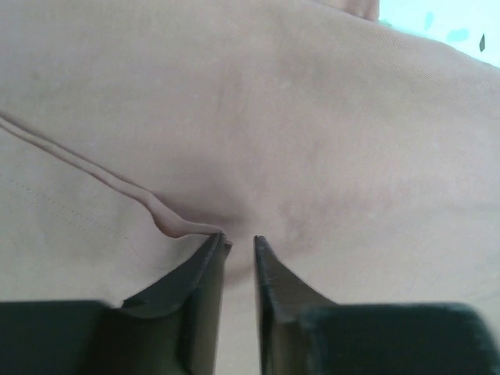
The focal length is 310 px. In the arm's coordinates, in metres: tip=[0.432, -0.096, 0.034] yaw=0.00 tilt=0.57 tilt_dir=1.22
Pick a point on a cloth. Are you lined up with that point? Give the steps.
Cloth: at (325, 132)
Going straight down, the gripper lands at: (231, 222)
Error right in the picture ≈ 0.053 m
Error up in the picture ≈ 0.048 m
Picture right, in the arm's axes = (cos(yaw), sin(yaw)) = (cos(0.00), sin(0.00)) = (1.000, 0.000)
Picture up, in the arm's axes = (-sin(yaw), cos(yaw)) = (0.000, 1.000)
Move = error right × picture right + error up × picture up = 0.053 × (1.000, 0.000) + 0.048 × (0.000, 1.000) = (0.053, 0.048) m
Target = tip + move = (0.432, -0.096) + (0.053, 0.048) = (0.485, -0.048) m
Length of the move = √(0.053² + 0.048²) = 0.072 m
Lined up (within 0.02 m)? 0.072 ≥ 0.02, so no
